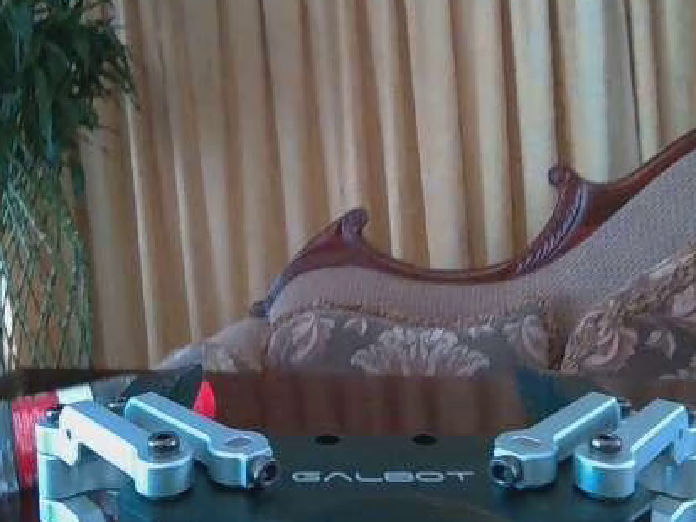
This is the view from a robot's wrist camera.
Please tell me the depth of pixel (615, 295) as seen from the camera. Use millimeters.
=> 1490 mm
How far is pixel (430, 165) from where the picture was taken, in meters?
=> 2.304 m
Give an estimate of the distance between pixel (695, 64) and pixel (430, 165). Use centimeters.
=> 88.9 cm
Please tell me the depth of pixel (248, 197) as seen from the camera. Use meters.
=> 2.548 m
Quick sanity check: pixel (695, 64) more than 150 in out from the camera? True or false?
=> false
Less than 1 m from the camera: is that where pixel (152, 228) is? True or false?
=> false
